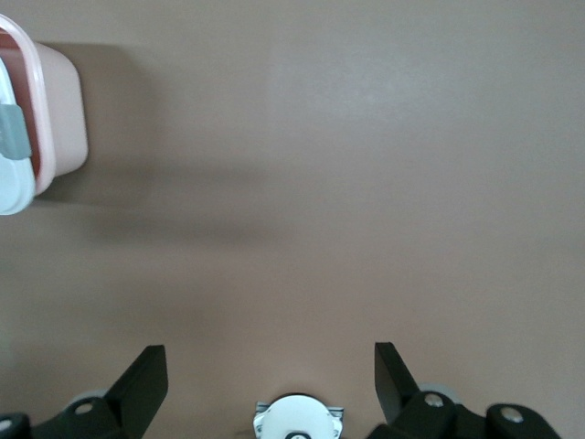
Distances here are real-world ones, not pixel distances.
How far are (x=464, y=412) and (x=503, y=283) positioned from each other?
66.3 centimetres

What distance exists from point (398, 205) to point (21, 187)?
1.874ft

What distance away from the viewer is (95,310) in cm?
70.2

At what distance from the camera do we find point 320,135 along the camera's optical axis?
1.975ft

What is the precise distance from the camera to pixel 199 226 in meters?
0.650

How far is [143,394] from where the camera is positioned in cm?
12.6

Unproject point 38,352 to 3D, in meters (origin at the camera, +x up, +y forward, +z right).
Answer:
(-0.275, 0.731, -0.534)

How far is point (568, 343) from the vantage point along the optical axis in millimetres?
698

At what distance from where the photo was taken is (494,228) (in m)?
0.639

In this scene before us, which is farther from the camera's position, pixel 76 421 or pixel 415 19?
pixel 415 19

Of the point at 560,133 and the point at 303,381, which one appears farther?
the point at 303,381

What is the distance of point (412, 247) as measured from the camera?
25.67 inches

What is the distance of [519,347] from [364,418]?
0.351 meters

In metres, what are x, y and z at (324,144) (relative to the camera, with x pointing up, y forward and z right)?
(0.130, 0.606, 0.050)

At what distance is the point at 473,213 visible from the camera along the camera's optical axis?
2.075 feet

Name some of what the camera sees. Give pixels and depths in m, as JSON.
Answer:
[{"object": "tub", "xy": [58, 110], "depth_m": 0.503}]

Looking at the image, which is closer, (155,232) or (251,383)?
(155,232)

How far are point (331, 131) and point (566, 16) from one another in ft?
1.309
